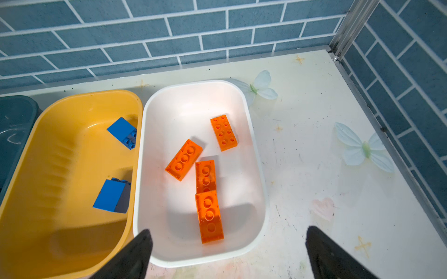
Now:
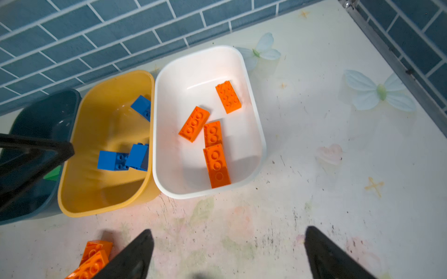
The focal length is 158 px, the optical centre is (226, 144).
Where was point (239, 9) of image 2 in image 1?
[239, 41]
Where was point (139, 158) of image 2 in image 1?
[113, 199]
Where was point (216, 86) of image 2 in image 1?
[212, 119]
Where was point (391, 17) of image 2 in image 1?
[371, 79]
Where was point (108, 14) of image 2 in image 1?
[90, 17]
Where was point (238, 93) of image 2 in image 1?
[234, 130]
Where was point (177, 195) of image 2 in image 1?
[163, 262]
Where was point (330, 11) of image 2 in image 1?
[321, 62]
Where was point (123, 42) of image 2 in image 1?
[104, 49]
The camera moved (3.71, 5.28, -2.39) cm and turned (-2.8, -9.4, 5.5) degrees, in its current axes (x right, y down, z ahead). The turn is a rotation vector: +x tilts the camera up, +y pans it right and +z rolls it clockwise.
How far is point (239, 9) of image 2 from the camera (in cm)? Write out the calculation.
In image 1: (239, 41)
Lens distortion: small, but non-square pixels can throw off triangulation
Estimated depth ≈ 39.1 cm
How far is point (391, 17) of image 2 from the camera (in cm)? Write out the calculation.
In image 1: (371, 79)
Lens distortion: small, but non-square pixels can throw off triangulation
Estimated depth ≈ 33.3 cm
